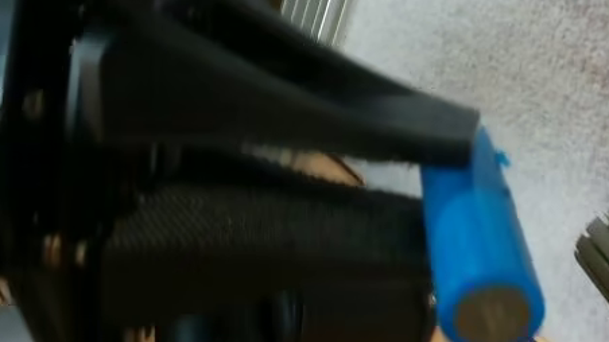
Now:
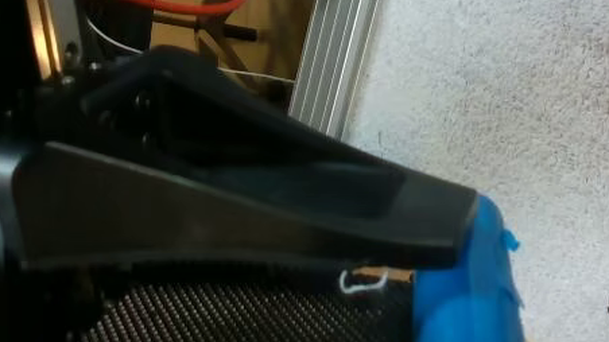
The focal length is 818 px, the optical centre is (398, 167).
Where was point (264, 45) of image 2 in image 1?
hidden
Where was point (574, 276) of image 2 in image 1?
[541, 228]
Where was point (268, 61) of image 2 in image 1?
hidden
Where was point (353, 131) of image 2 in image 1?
hidden
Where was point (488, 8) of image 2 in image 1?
out of view
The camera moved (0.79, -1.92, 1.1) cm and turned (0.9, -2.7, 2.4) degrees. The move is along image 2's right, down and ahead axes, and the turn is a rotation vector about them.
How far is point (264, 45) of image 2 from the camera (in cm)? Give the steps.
In image 1: hidden, so can't triangulate
Estimated depth ≈ 289.2 cm
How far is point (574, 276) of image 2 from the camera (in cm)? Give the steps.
In image 1: (541, 228)
Lens distortion: small
Without the rotation = (541, 228) rotated by (-0.9, 2.7, -2.4) degrees = (584, 235)
Shift in y = 235 - 276 = -41 px
Pixels from centre = 235 - 167 = 68 px
Depth = (focal length * move down - pixels from centre * move ahead) / shift = (818 * (-1.92) - 68 * 1.1) / (-41) = (-1570.56 - 74.8) / (-41) = -1645.36 / (-41) = 40.1 cm
